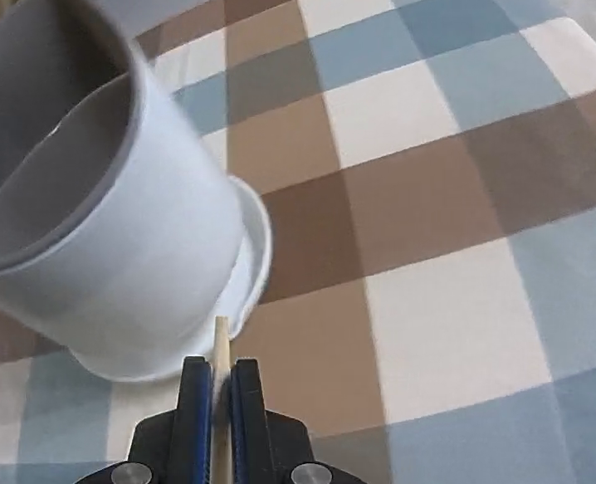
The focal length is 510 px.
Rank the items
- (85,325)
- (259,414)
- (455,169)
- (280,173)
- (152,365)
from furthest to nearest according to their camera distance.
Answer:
(280,173) → (455,169) → (152,365) → (85,325) → (259,414)

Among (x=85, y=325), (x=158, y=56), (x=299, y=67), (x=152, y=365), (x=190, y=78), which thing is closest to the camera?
(x=85, y=325)

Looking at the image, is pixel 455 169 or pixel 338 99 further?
pixel 338 99

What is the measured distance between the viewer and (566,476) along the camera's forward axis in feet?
0.47

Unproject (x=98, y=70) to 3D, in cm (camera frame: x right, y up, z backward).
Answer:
(-7.7, 6.9, -18.3)

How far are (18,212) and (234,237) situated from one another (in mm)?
87

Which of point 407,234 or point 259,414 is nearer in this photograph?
point 259,414

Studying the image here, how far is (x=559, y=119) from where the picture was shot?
0.22m

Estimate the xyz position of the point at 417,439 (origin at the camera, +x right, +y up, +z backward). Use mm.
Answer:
(44, -69, -170)

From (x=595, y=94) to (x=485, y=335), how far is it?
0.461 ft

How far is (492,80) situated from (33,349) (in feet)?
0.96

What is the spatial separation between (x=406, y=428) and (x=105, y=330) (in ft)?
0.38

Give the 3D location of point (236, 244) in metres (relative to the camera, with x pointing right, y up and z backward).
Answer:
(-0.025, -0.001, -0.207)

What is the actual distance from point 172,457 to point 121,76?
117 mm

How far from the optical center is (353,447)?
17.6 cm

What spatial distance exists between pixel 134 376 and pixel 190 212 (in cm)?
8.2

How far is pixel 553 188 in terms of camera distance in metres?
0.20

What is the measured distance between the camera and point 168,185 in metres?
0.16

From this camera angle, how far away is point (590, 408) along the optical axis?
0.15 meters

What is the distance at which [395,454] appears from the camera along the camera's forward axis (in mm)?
169

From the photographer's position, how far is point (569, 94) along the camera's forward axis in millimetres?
226

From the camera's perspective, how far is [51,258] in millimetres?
137
